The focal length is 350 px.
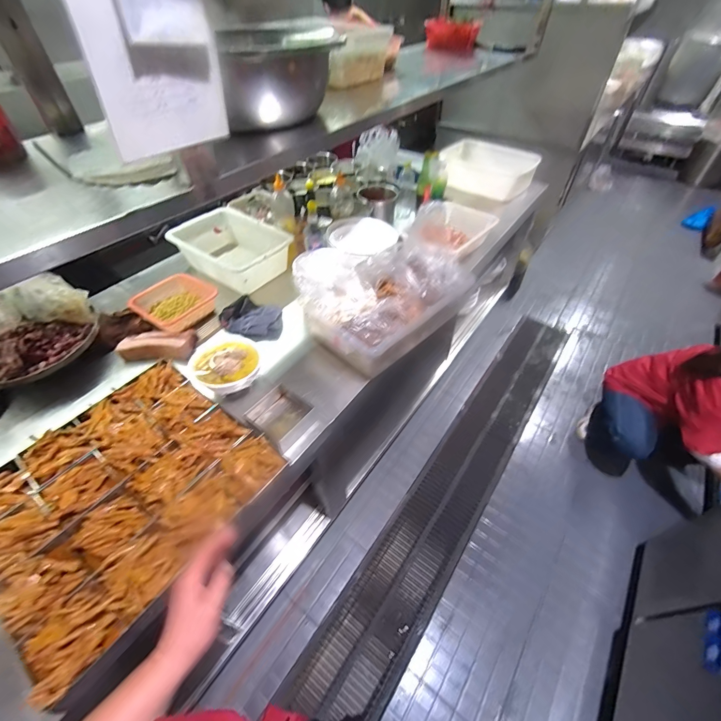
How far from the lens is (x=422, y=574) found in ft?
4.805

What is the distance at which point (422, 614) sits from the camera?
53.49 inches

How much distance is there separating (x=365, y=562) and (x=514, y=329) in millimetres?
1772

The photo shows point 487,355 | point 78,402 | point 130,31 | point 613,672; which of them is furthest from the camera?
point 487,355

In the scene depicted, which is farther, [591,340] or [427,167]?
[591,340]

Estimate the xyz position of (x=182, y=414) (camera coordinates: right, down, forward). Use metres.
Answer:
(-0.422, 0.128, 0.839)

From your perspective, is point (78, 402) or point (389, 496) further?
point (389, 496)

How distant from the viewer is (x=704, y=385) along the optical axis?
1397mm

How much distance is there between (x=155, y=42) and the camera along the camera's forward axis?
44.9 cm

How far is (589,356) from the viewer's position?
2.245 meters

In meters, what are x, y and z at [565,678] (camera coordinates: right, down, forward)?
(0.704, 1.094, 1.218)

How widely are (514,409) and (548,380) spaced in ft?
1.152

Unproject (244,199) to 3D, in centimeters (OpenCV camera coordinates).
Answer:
(-52.6, -73.0, 160.3)

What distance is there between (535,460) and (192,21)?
1953 millimetres

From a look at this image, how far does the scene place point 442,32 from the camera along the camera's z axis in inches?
71.07

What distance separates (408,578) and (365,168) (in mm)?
1948

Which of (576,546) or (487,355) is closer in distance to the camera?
(576,546)

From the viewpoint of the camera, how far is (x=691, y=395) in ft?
4.458

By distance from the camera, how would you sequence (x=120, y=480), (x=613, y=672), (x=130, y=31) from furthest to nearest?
(x=613, y=672) > (x=120, y=480) > (x=130, y=31)

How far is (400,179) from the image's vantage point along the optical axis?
166.3cm

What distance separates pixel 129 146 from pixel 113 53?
9.4 centimetres

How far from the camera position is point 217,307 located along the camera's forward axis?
3.928 ft

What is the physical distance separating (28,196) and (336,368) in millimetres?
711
